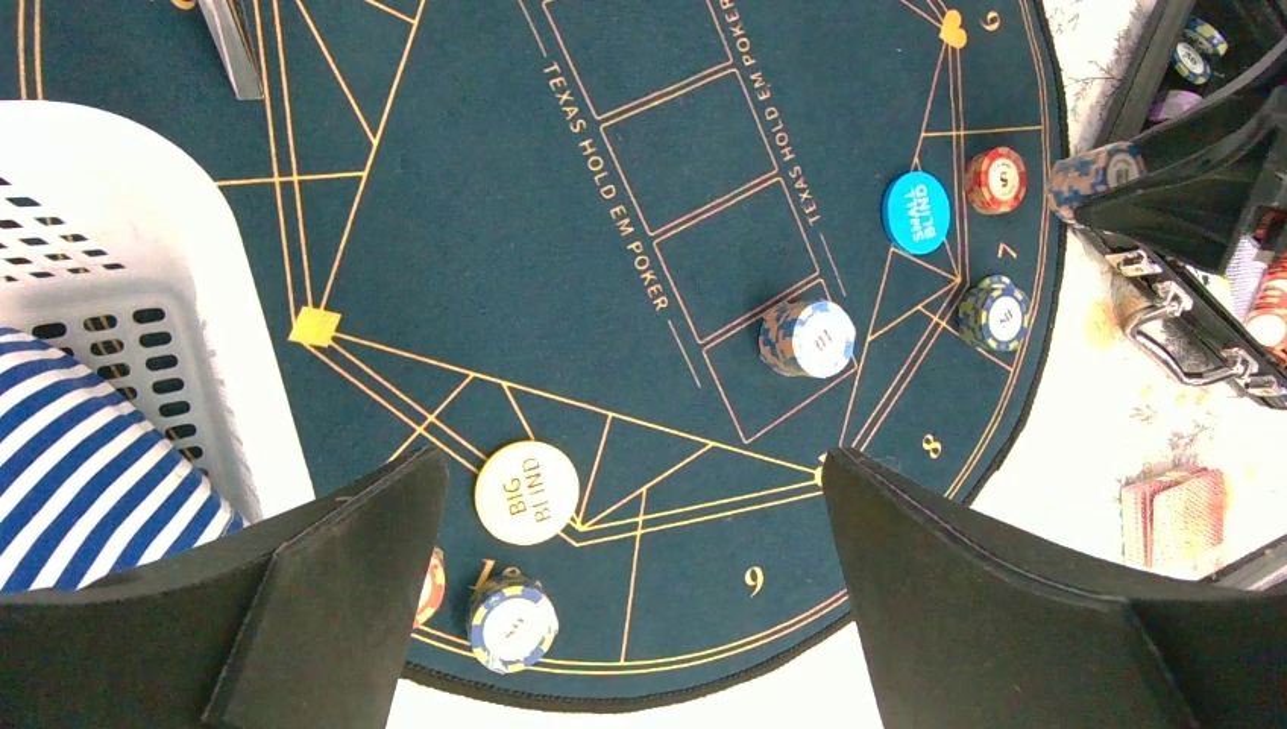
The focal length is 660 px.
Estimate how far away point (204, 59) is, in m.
0.262
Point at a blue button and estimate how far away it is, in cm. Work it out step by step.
Pixel: (918, 208)
Endpoints: (917, 172), (917, 254)
Apparent size = 254 − 172 = 82 px
Physical size ≈ 5.0 cm
Depth = focal length × physical size ÷ apparent size = 660 × 5.0 ÷ 82 = 40.2 cm
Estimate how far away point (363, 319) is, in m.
0.290
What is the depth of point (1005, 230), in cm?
43.7
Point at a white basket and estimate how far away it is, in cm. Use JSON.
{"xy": [126, 284], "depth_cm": 24.7}
